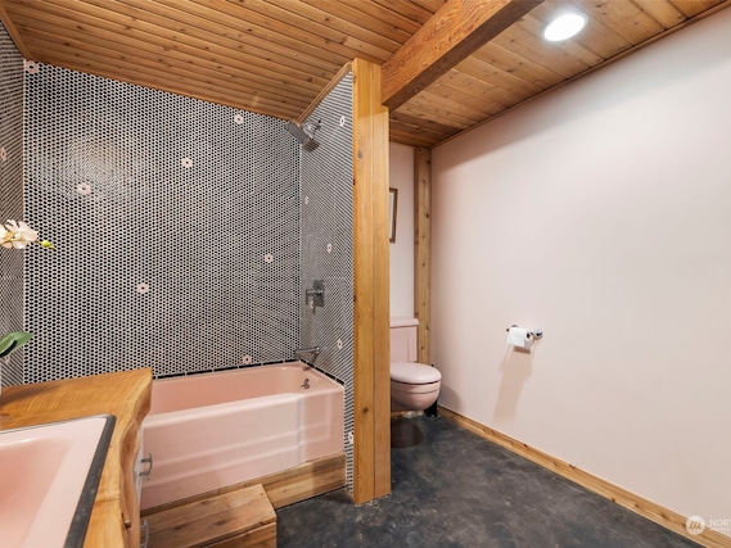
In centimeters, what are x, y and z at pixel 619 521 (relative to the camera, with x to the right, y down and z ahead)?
(121, 118, 164)

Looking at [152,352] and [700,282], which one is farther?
[152,352]

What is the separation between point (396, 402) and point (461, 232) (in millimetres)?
1411

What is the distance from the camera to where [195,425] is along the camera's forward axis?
165 cm

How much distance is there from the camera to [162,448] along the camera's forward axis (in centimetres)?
159

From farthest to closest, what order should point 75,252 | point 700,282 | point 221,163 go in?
point 221,163 > point 75,252 > point 700,282

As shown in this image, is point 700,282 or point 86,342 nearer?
point 700,282

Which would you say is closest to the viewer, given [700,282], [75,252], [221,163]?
[700,282]

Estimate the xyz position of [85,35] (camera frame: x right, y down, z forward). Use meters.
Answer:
(-1.34, -1.14, 1.67)

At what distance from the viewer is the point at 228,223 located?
7.70ft

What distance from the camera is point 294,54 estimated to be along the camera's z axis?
182 centimetres

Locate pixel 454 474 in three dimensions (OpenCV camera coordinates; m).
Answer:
(0.52, 1.19, 2.04)

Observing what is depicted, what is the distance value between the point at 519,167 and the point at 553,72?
563mm

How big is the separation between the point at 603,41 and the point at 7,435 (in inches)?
106

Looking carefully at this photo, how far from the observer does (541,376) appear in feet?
7.10

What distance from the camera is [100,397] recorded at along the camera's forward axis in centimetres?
106

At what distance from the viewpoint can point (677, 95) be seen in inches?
63.4

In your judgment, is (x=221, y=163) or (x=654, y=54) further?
(x=221, y=163)

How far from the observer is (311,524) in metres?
1.65

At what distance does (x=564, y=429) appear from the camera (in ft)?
6.67

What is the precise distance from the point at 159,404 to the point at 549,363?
7.86 feet

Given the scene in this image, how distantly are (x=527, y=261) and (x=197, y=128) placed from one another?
7.66ft

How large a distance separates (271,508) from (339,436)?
0.58 m
